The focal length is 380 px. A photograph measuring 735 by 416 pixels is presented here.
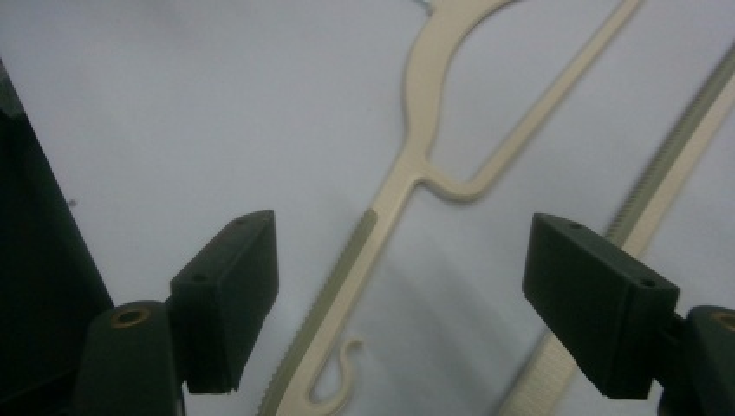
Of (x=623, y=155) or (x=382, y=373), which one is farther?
(x=623, y=155)

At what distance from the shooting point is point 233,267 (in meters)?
0.071

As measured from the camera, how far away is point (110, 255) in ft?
0.467

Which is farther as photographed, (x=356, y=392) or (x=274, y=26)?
(x=274, y=26)

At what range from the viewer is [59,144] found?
162mm

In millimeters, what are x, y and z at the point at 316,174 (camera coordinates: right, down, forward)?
(-20, -14, 151)

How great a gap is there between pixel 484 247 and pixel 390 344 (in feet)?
0.158

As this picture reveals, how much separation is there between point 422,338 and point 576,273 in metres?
0.063

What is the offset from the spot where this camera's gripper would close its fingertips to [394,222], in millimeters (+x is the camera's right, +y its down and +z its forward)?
(1, -1, 28)

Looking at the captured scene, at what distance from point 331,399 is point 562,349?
7.6 centimetres

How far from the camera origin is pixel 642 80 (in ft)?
0.530

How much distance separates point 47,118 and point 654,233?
0.255m

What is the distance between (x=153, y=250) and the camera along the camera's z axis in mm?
142

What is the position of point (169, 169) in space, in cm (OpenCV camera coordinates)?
(-8.2, -1.6, 15.5)

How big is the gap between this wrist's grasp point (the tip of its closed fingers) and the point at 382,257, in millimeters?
27

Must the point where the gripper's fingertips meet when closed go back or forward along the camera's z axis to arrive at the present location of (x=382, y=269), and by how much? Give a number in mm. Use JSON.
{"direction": "forward", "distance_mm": 23}

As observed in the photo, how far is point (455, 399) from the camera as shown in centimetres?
11.9

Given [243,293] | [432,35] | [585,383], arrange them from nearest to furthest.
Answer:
1. [243,293]
2. [585,383]
3. [432,35]

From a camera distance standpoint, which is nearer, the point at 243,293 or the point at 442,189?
the point at 243,293

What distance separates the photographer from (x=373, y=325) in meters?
0.129

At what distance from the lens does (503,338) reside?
12.5 cm

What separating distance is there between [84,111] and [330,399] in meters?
0.163

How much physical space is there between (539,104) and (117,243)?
0.587 ft

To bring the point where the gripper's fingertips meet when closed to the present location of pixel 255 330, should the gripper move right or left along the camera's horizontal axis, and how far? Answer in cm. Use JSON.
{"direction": "left", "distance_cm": 3.3}

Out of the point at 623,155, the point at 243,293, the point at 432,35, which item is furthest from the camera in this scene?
the point at 432,35

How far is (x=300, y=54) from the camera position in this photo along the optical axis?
0.571ft

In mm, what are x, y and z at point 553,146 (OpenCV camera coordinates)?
(75, -25, 151)
